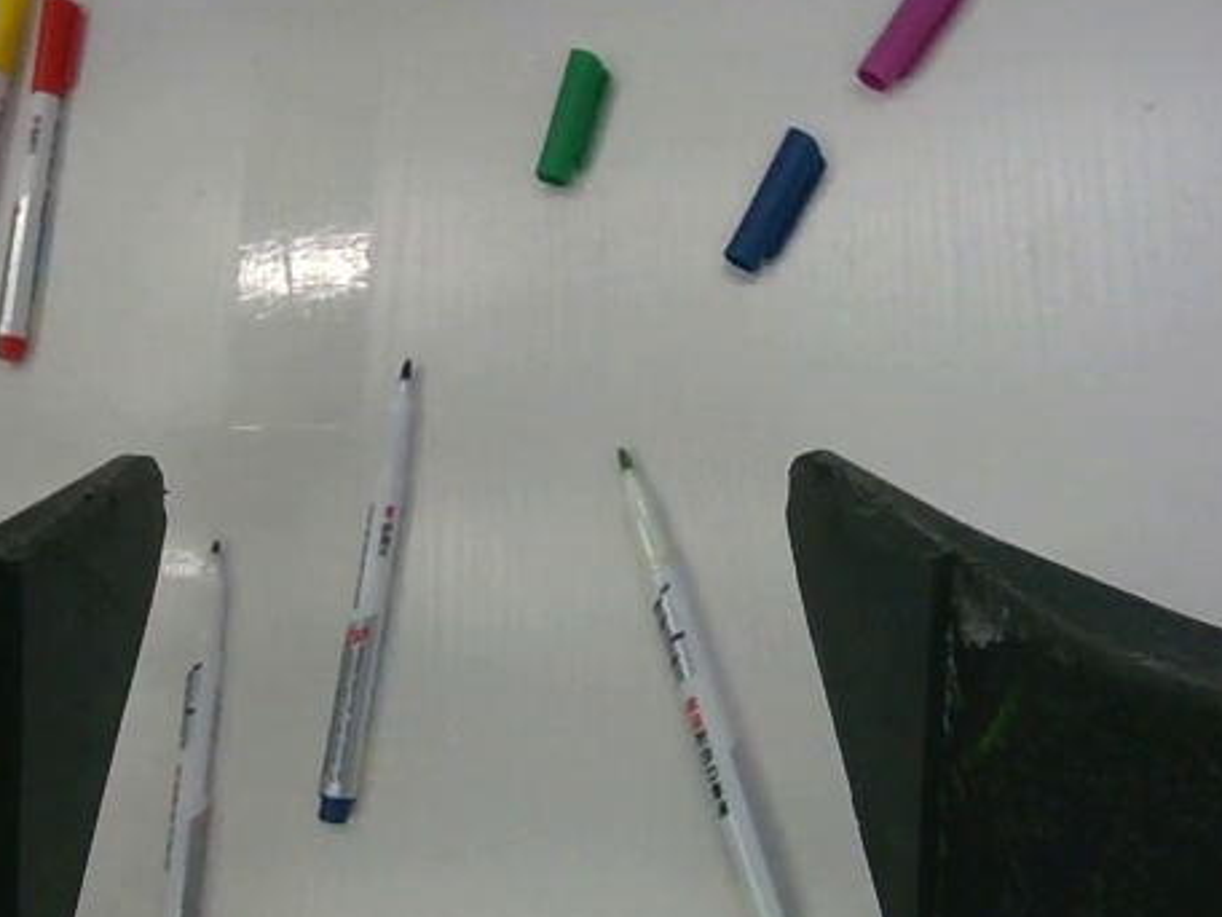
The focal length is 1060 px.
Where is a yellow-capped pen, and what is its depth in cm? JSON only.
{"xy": [1, 49], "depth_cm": 39.7}
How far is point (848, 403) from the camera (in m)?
0.29
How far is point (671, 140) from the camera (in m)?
0.32
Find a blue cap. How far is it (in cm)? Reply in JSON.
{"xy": [794, 175], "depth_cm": 29.7}
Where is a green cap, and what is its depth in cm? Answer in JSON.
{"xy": [585, 81], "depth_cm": 32.1}
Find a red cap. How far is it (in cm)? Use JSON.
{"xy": [62, 17], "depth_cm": 39.3}
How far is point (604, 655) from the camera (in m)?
0.29
